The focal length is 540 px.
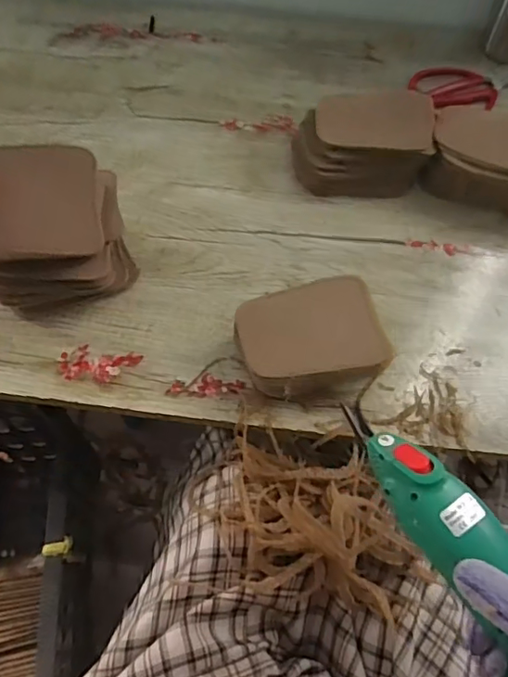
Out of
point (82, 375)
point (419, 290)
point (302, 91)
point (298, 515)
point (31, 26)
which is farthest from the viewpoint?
point (31, 26)

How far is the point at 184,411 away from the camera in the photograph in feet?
1.527

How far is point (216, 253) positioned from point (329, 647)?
37.1cm

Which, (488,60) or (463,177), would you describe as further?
(488,60)

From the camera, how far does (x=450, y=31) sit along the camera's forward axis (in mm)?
771

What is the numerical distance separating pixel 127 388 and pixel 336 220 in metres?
0.282

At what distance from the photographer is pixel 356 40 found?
75.7cm

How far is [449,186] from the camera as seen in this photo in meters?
0.572

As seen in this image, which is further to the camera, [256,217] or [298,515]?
[256,217]

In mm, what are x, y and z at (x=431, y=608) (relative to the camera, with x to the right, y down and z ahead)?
(136, 208, 416)

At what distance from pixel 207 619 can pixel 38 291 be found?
0.305 m

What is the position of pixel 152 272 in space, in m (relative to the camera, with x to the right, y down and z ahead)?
(-0.102, -0.066, 0.541)

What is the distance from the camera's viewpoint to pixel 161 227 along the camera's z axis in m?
0.575

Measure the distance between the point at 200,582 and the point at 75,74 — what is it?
0.621 m

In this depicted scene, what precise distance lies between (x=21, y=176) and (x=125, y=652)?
361 millimetres

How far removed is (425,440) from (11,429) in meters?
0.458

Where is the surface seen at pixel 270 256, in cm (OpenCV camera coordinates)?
(1.7, -8.4, 55.5)

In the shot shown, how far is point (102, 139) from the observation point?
0.637 metres

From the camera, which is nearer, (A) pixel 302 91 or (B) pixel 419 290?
(B) pixel 419 290

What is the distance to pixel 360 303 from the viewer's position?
46.7cm

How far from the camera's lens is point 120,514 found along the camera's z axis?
0.935 m

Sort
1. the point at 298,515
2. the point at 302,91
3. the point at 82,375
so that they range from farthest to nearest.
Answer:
the point at 302,91 > the point at 82,375 > the point at 298,515

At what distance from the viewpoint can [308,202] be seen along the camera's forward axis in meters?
0.592
